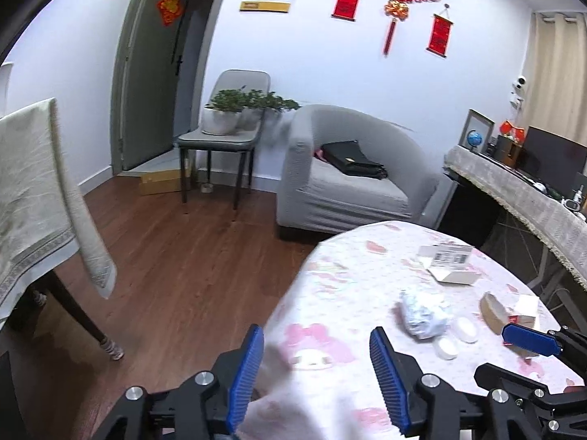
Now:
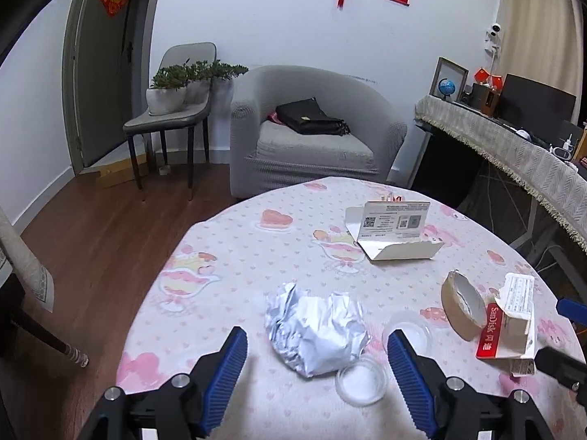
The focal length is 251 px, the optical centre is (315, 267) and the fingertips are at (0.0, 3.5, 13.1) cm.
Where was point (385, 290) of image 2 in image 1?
[449, 300]
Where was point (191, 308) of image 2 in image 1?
[342, 297]
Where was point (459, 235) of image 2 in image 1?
[488, 272]
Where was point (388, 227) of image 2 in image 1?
[447, 261]
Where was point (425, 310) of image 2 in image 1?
[472, 314]
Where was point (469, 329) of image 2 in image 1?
[499, 328]
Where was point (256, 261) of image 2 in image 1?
[373, 273]
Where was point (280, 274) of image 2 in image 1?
[389, 283]
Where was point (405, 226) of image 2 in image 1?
[457, 261]
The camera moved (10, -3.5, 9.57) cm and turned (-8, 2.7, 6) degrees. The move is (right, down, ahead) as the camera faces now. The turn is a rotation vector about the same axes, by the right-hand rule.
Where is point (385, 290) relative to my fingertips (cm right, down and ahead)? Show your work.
Same point in image 1: (449, 300)
Lens distortion: too large to triangulate
Depth by eye ≈ 19.8 cm
Right of the camera ≈ 5.7 cm
Down from the camera ≈ 1.9 cm
From the fingertips = (right, down, depth) - fingertips = (5.7, 1.9, 19.8) - (0.0, 3.5, 13.1) = (5.7, -1.6, 6.7) cm
Between the fingers? no
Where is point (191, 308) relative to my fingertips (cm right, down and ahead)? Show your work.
Same point in image 1: (342, 297)
Lens distortion: too large to triangulate
Depth by eye ≈ 15.5 cm
Right of the camera ≈ -8.5 cm
Down from the camera ≈ 2.8 cm
From the fingertips = (right, down, depth) - fingertips = (-8.5, 2.8, 15.5) - (0.0, 3.5, 13.1) = (-8.5, -0.7, 2.4) cm
Between the fingers? no
